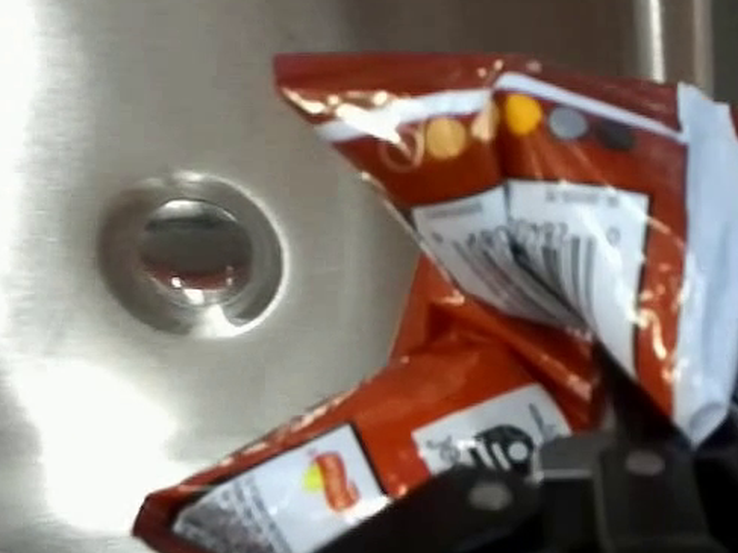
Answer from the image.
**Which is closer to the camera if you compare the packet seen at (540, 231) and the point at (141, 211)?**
the packet seen at (540, 231)

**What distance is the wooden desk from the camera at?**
There isn't a wooden desk in this view.

